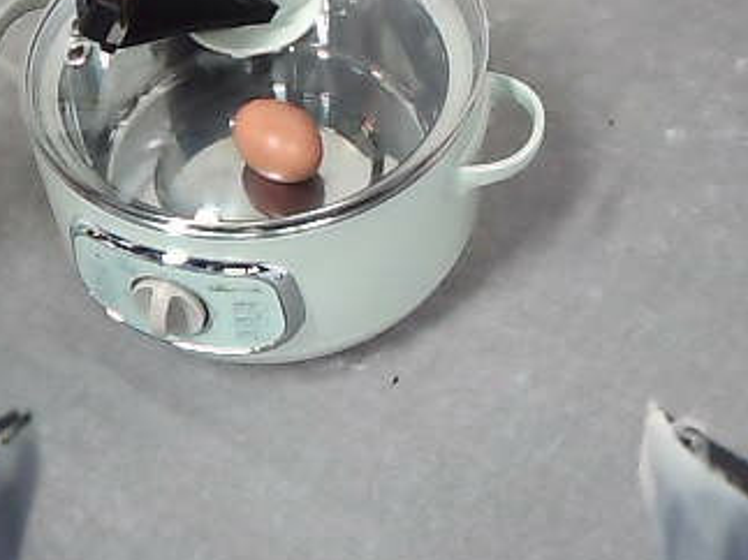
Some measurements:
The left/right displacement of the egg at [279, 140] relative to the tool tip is 1.7 in left.
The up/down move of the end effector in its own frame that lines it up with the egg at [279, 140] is 3.2 in down.
